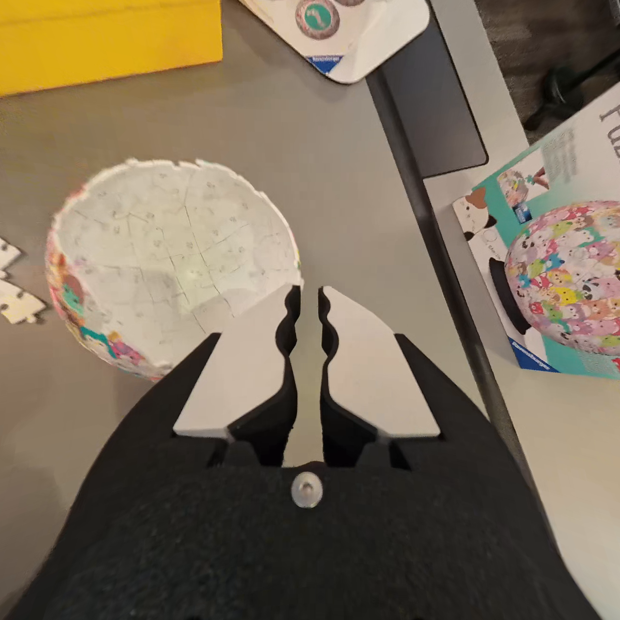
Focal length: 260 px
The camera is separated from the surface at <3, 577> by 18.1 cm.
Measured from the camera, the surface at <217, 72> is 25.2 cm away.
Looking through the camera, the surface at <296, 438> is about 22.8 cm away.
Seen from the camera, the surface at <501, 273> lies at a depth of 25.8 cm.
